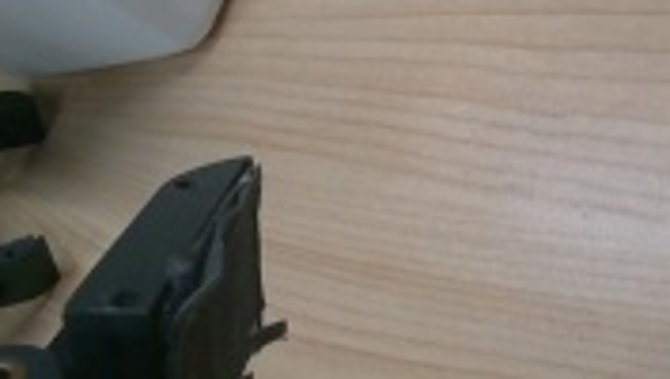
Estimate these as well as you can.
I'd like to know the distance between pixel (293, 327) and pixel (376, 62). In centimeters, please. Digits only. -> 7.6
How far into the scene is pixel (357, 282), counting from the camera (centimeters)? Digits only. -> 20.6
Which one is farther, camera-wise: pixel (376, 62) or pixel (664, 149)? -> pixel (376, 62)
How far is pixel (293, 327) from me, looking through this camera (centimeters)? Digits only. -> 21.6
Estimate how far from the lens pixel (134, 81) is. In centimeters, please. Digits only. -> 32.7
